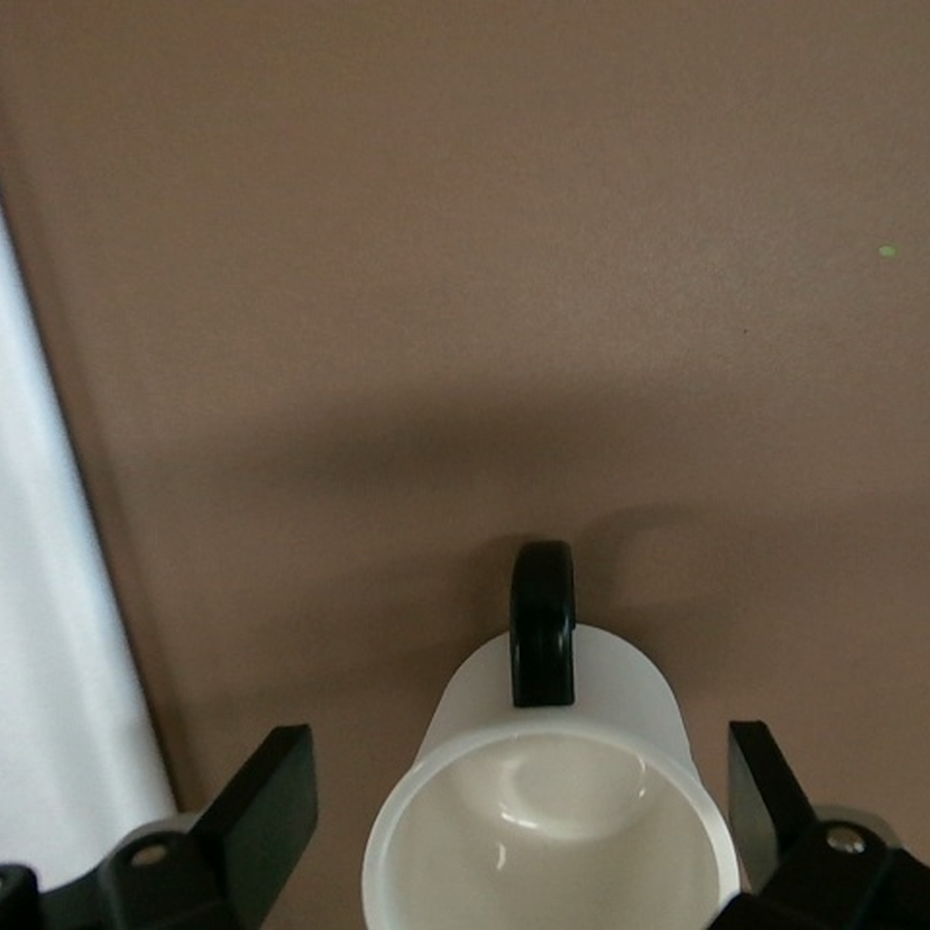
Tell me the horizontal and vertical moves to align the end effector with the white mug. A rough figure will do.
0.00 m to the right / 0.08 m down.

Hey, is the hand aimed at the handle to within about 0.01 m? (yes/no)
No.

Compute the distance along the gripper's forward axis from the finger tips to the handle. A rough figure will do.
0.04 m.

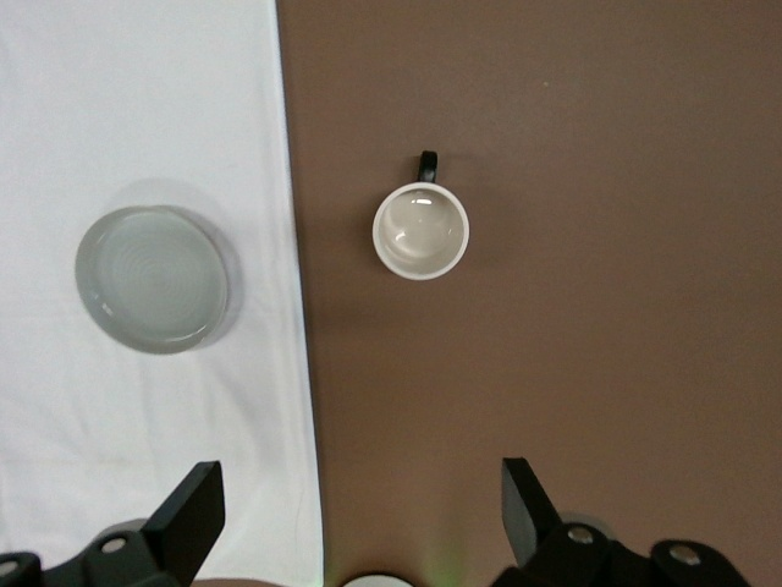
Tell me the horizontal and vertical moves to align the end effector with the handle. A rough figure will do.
0.05 m to the right / 0.15 m up.

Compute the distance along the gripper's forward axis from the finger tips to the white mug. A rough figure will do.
0.40 m.

